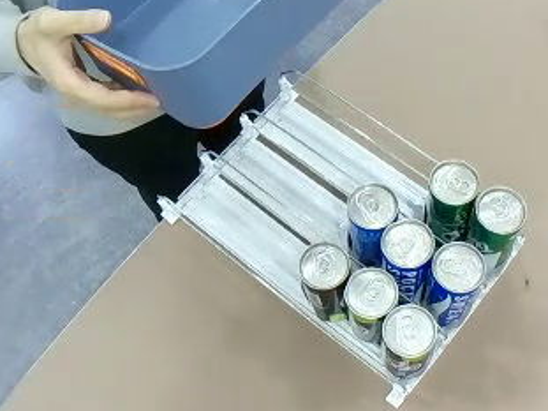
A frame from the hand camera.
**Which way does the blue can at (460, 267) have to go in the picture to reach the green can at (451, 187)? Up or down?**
up

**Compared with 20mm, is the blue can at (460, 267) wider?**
yes

